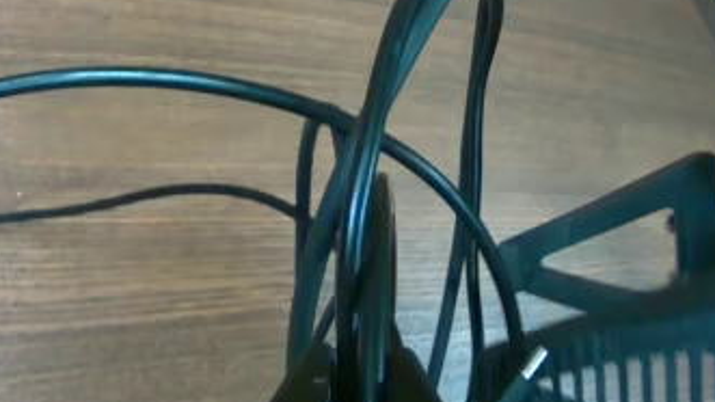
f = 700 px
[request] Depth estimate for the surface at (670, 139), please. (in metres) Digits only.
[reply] 0.459
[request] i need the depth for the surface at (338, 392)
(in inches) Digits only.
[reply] 3.4
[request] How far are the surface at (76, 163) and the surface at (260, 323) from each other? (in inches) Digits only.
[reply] 3.8
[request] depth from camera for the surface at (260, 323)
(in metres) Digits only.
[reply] 0.294
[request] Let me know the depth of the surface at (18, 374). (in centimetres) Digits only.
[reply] 24.7
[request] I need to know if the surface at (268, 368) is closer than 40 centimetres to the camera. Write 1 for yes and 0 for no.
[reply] 1
